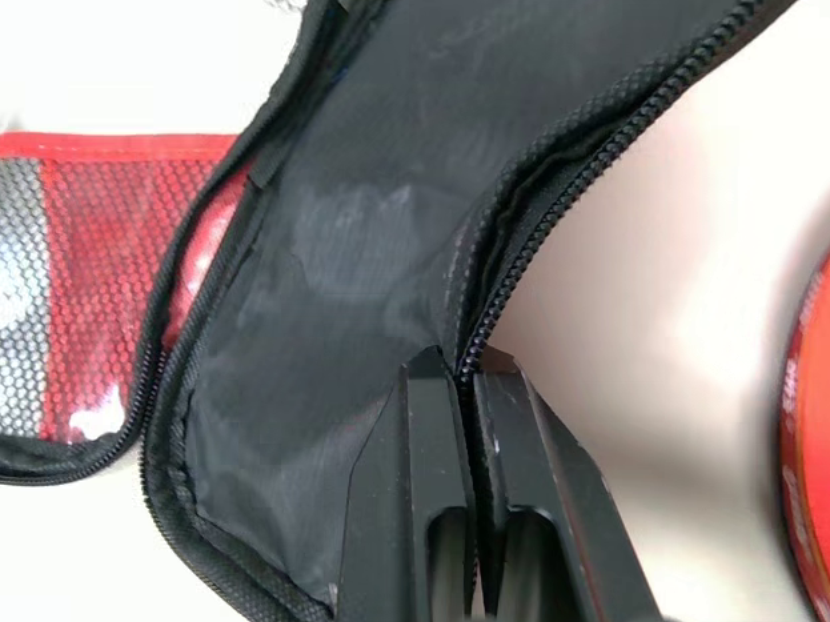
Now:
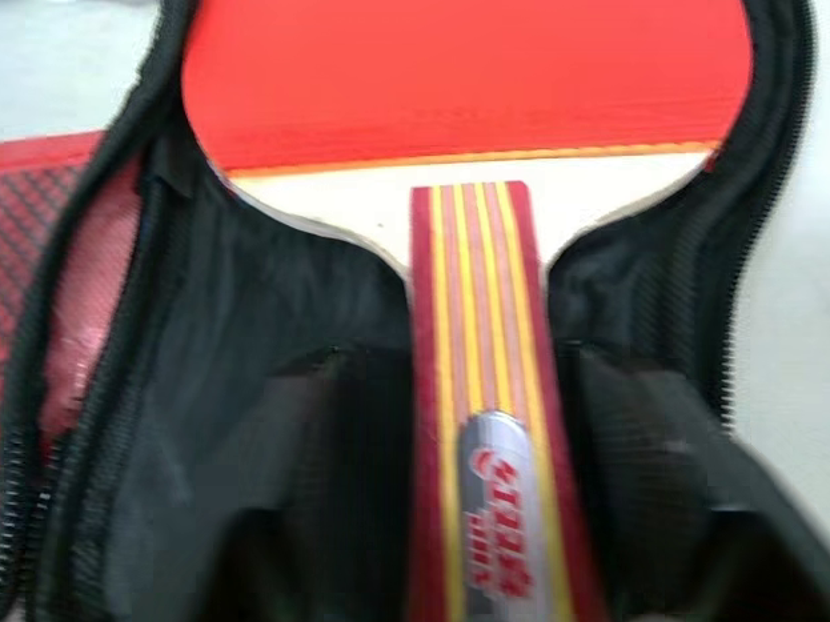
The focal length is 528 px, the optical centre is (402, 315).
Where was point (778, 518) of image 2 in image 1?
on the gripper
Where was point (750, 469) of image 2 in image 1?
on the gripper
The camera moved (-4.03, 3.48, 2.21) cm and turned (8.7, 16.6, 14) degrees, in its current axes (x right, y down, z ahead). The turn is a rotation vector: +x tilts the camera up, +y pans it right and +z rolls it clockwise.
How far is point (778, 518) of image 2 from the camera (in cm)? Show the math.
Same point in image 1: it moves with the camera, so can't triangulate
Depth ~ 5.8 cm
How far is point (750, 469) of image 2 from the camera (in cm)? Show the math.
Same point in image 1: it moves with the camera, so can't triangulate
Depth ~ 6.2 cm
